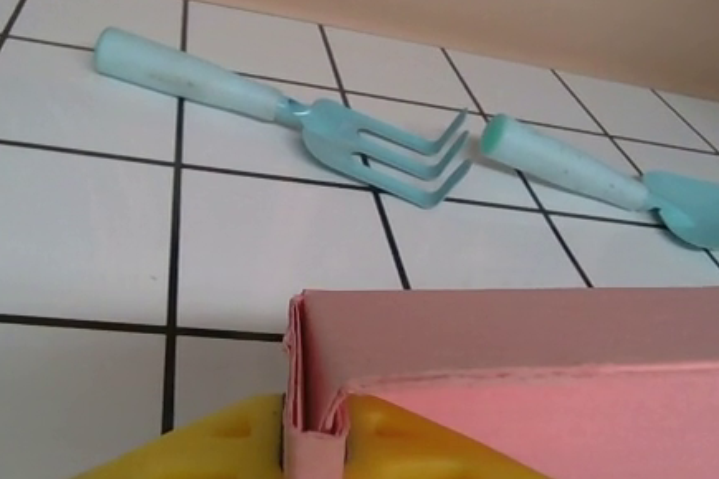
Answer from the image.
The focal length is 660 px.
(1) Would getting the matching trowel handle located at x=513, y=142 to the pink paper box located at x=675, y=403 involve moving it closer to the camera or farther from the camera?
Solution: closer
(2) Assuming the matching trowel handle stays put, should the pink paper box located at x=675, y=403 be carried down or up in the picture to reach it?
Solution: up
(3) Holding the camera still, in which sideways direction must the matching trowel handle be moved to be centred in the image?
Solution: left
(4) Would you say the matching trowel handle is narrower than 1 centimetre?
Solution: no
